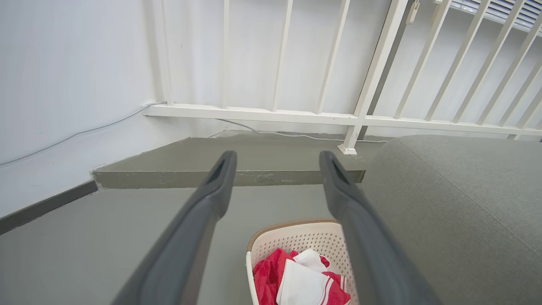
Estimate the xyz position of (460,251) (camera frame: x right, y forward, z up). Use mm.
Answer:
(381, 392, -212)

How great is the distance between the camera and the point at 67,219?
58.8 cm

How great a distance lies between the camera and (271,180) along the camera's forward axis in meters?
0.818

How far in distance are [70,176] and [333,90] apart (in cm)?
112.0

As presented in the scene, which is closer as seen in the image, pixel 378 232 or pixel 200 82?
pixel 378 232

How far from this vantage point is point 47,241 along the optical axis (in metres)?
0.523

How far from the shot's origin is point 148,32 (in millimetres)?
631

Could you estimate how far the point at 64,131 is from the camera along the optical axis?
561 millimetres

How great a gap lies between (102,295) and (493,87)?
5.776ft

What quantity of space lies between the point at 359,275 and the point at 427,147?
0.635 meters

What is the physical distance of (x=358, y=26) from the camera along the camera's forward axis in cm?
92.3

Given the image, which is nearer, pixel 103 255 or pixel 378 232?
pixel 378 232

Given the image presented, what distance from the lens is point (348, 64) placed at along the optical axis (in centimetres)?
101.3

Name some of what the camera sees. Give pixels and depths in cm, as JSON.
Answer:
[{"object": "white railing", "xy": [253, 113], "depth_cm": 80.9}]

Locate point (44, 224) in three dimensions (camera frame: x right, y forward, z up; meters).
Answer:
(-0.656, 0.563, -0.229)

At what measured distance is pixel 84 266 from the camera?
48.9 centimetres

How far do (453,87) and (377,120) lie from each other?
46.5 cm

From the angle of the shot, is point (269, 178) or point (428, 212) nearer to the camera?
point (428, 212)
